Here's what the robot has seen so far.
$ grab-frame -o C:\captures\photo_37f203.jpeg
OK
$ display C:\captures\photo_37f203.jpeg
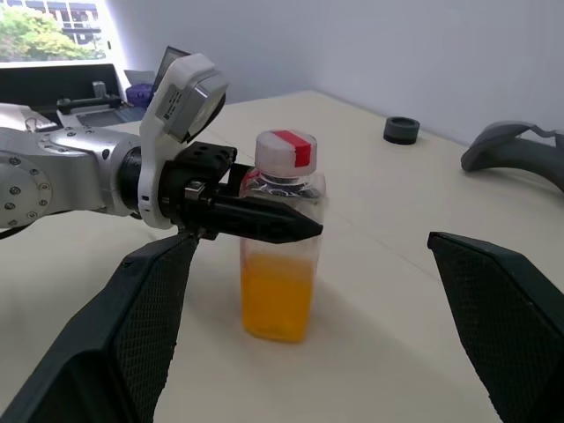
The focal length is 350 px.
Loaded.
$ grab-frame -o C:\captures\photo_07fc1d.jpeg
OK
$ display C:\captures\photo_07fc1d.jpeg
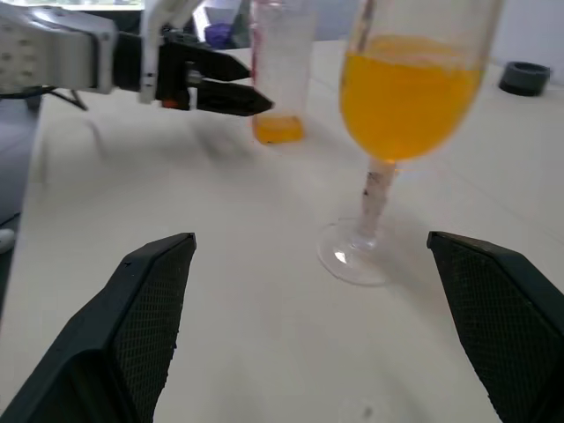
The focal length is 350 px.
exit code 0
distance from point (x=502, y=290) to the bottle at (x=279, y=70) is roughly 30.6 cm
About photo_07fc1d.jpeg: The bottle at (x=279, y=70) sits 33.3 cm from the camera.
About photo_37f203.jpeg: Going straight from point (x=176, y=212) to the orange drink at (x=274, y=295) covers 9.2 cm.
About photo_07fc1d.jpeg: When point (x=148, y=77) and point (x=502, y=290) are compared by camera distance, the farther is point (x=148, y=77).
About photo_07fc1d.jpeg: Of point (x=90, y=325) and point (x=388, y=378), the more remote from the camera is point (x=388, y=378).
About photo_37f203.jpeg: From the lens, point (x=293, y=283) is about 24.6 cm away.
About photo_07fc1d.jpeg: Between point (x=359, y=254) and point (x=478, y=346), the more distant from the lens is point (x=359, y=254).
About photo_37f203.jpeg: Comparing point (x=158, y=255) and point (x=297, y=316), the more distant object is point (x=297, y=316).
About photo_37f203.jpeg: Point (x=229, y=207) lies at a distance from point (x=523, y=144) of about 48.3 cm.
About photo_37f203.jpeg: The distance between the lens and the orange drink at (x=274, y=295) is 25.3 cm.
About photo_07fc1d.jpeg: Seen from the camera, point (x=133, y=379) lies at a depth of 6.3 cm.
